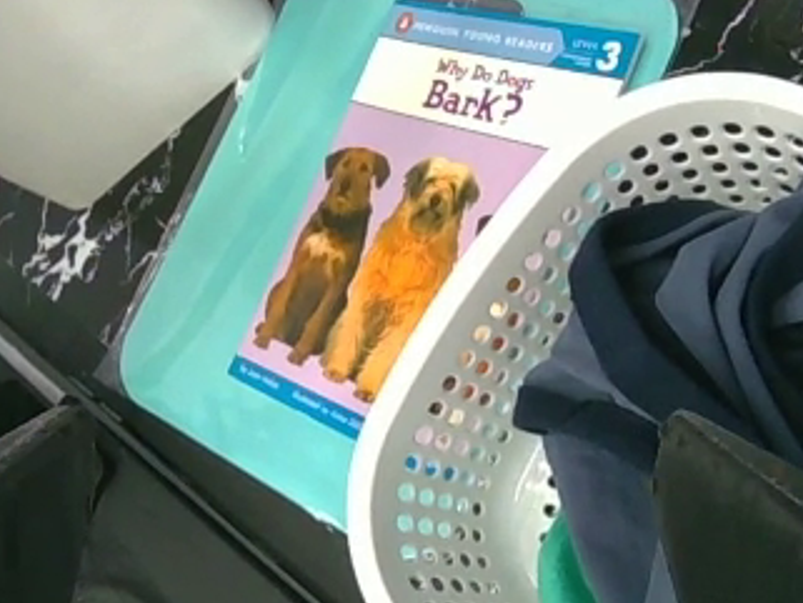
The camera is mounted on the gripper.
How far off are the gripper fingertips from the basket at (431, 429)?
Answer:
24 centimeters away.
